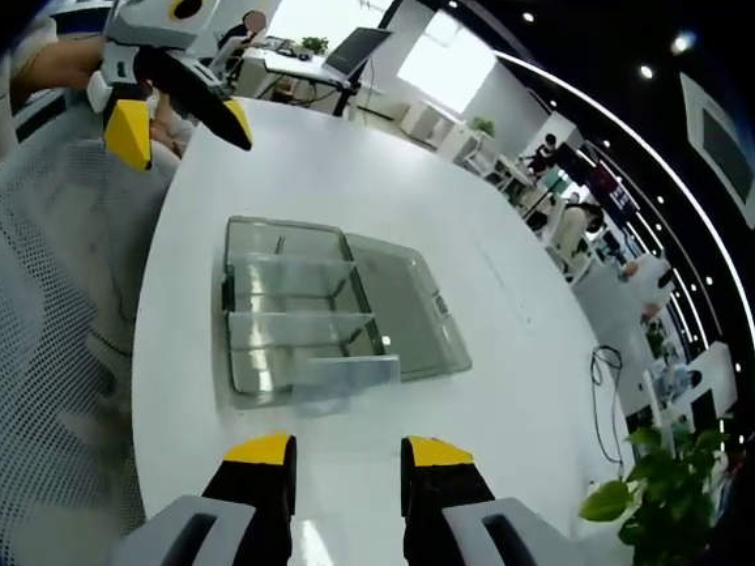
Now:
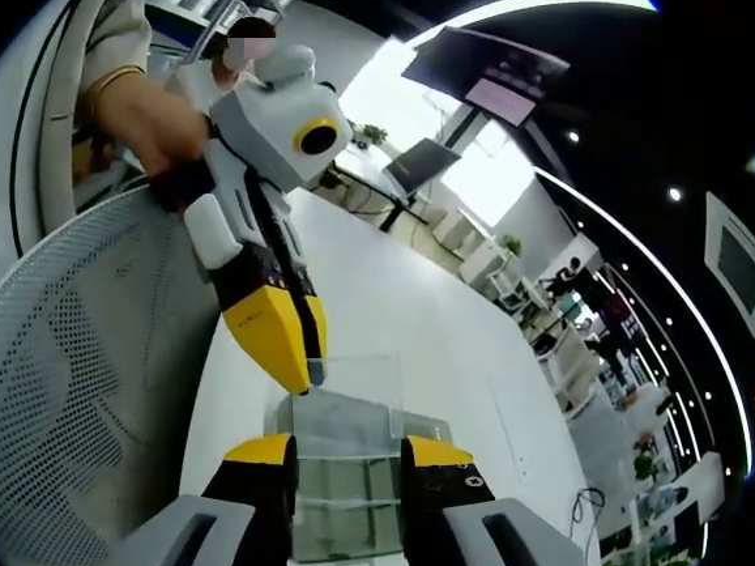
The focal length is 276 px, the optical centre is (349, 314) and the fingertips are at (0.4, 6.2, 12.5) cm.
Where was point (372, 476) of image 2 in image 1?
[338, 302]
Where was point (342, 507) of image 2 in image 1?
[303, 320]
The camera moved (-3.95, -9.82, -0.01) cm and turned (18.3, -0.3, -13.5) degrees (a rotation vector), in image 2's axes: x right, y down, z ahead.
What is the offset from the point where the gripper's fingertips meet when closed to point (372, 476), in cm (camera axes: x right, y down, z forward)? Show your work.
In image 1: (338, 302)
Lens distortion: too large to triangulate
Depth ≈ 26.6 cm
Right of the camera ≈ 2.6 cm
Down from the camera ≈ 17.8 cm
From the fingertips = (right, down, depth) − fingertips = (2.6, 17.8, 26.6) − (0.4, 6.2, 12.5) = (2.2, 11.6, 14.1) cm
Would the fingertips close on that exact spot? no
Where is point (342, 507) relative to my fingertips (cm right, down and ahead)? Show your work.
In image 1: (303, 320)
Lens distortion: too large to triangulate
Depth ≈ 22.4 cm
Right of the camera ≈ -0.7 cm
Down from the camera ≈ 19.0 cm
From the fingertips = (right, down, depth) − fingertips = (-0.7, 19.0, 22.4) − (0.4, 6.2, 12.5) = (-1.1, 12.8, 9.9) cm
Would the fingertips close on that exact spot? no
